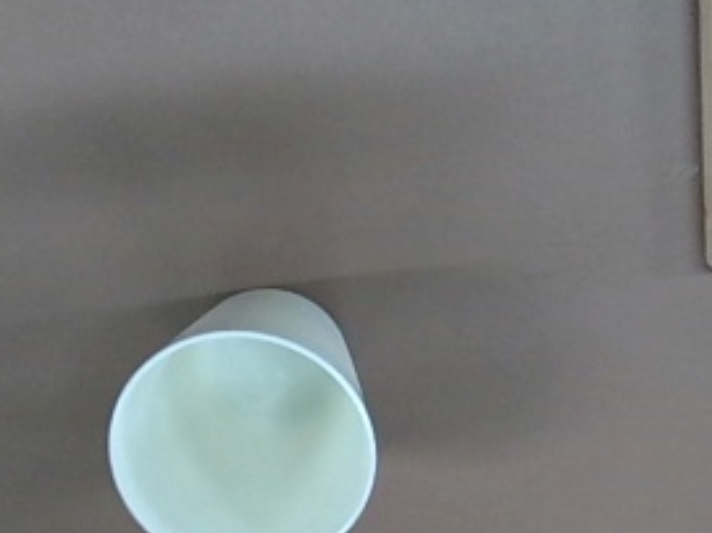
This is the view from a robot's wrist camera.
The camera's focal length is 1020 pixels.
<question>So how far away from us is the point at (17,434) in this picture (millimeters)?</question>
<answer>377mm</answer>
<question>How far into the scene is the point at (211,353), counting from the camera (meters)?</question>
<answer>0.363m</answer>
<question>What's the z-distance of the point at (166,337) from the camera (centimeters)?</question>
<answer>36.7cm</answer>
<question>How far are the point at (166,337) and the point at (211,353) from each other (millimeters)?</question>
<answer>18mm</answer>
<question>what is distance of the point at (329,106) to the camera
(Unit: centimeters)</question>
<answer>34.6cm</answer>
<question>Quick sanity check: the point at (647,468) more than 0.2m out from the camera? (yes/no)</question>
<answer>yes</answer>
